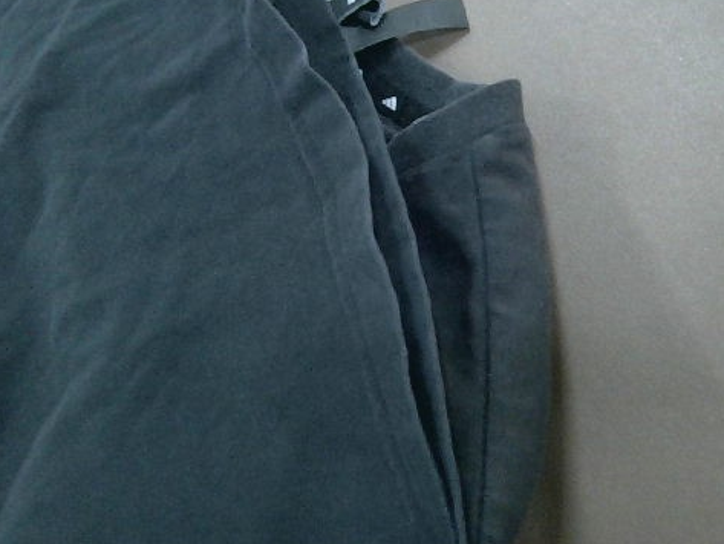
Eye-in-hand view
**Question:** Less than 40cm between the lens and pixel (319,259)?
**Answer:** Yes

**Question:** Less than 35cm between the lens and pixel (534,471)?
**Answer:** Yes

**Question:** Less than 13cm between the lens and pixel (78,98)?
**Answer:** No

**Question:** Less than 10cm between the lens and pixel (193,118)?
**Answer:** No

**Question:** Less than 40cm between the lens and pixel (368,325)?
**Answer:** Yes

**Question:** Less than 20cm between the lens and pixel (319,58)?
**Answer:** No

